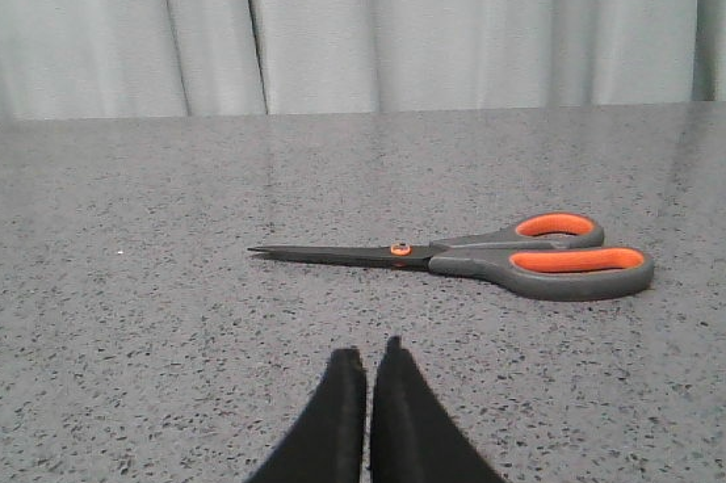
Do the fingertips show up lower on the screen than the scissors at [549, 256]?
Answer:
yes
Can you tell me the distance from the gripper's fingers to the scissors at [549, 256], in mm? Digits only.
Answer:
220
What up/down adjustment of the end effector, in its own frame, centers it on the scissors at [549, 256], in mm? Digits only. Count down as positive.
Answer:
60
